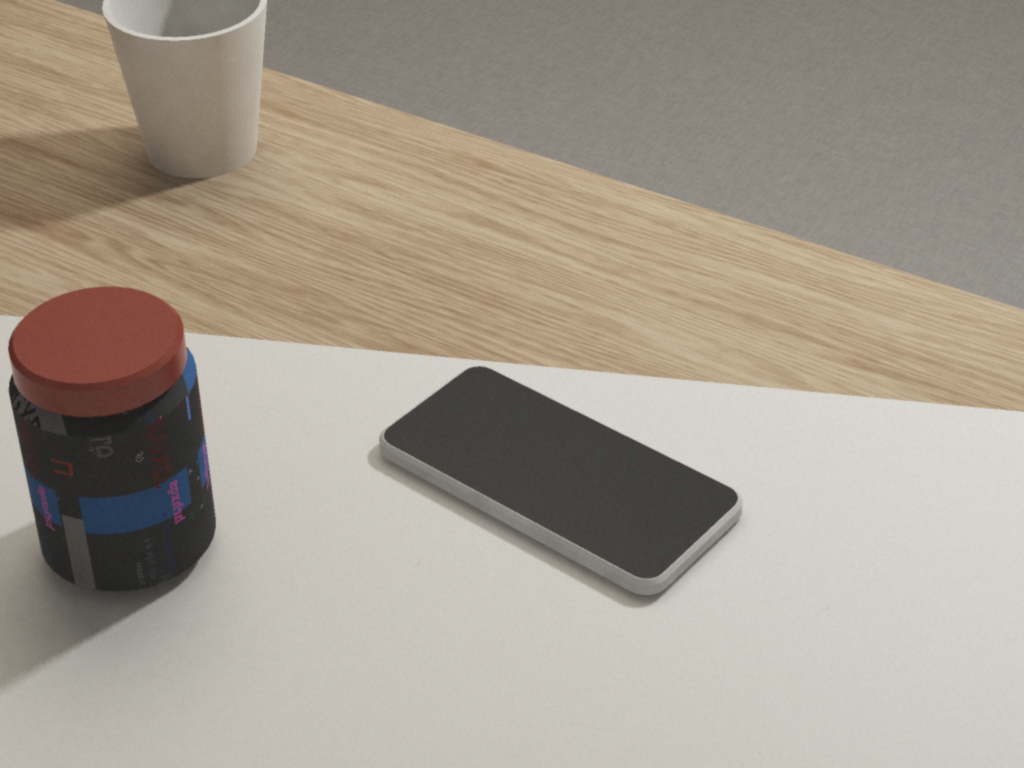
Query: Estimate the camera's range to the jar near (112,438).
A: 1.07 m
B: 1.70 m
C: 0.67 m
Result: C
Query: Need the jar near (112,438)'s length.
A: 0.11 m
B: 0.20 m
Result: A
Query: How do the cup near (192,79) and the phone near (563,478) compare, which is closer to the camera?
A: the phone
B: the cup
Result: A
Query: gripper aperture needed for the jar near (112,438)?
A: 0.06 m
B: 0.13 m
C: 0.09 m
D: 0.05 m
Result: A
